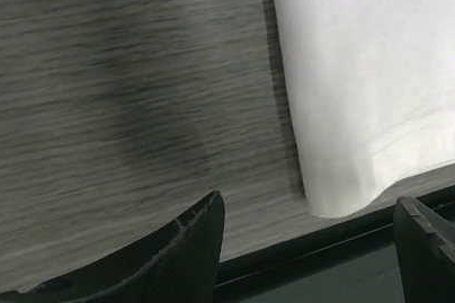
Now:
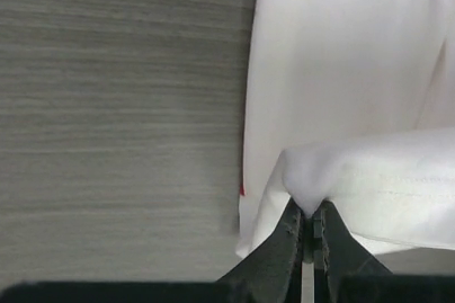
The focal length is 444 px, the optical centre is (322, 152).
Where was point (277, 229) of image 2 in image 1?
on the gripper
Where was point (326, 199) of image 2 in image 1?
moved
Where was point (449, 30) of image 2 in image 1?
out of view
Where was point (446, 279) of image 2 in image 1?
on the gripper
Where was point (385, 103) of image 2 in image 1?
out of view
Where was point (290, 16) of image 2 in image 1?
out of view
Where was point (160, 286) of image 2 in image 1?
on the gripper
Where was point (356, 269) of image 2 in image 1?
on the gripper
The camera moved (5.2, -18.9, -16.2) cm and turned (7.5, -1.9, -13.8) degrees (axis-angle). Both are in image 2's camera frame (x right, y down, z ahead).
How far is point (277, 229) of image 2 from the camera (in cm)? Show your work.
Same point in image 1: it moves with the camera, so can't triangulate
Depth by eye ~ 11.2 cm
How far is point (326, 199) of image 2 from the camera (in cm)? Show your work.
Same point in image 1: it moved, so can't triangulate
Depth by eye ~ 14.5 cm
